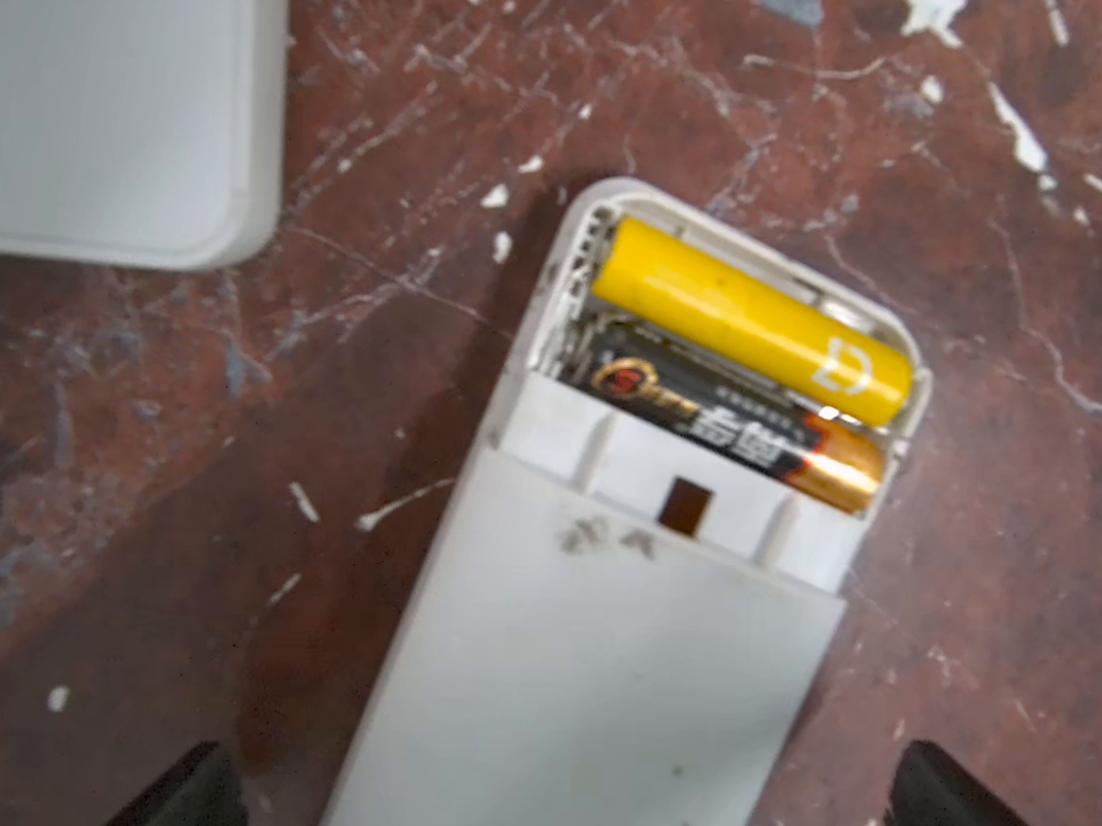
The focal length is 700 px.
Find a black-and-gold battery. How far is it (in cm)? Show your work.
Location: (636, 372)
Edge pixels: (586, 348), (880, 485)
Apparent size = sqrt((880 - 586)^2 + (485 - 348)^2) = 324 px
Real size: about 4.2 cm
Depth = focal length * real size / apparent size = 700 * 4.2 / 324 = 9.1 cm
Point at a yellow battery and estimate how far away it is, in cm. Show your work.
Location: (677, 286)
Edge pixels: (610, 255), (904, 402)
Apparent size = sqrt((904 - 610)^2 + (402 - 255)^2) = 329 px
Real size: about 4.2 cm
Depth = focal length * real size / apparent size = 700 * 4.2 / 329 = 8.9 cm
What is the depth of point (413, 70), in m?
0.09
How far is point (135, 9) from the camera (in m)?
0.07
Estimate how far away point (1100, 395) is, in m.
0.11
